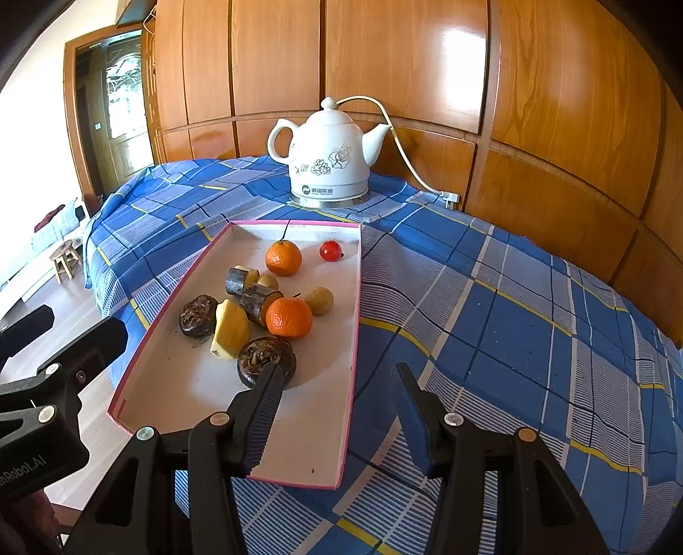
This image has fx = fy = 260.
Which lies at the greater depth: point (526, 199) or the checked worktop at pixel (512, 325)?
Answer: point (526, 199)
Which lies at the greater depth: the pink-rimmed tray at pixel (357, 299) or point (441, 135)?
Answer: point (441, 135)
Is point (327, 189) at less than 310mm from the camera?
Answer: no
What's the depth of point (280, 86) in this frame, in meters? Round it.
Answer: 0.53m
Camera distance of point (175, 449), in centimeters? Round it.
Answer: 6cm
